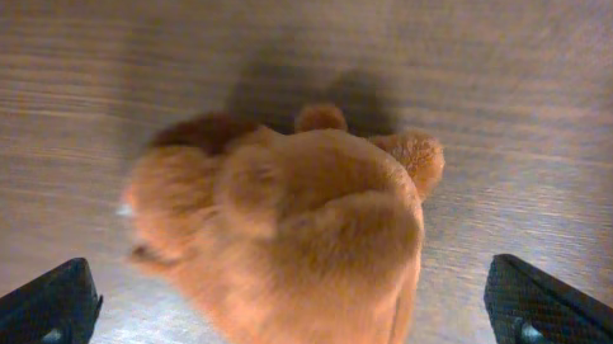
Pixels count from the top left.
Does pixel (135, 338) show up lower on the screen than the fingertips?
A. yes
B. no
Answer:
A
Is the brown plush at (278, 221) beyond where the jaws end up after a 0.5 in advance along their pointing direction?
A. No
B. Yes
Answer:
B
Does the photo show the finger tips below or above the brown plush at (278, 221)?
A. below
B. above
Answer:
A
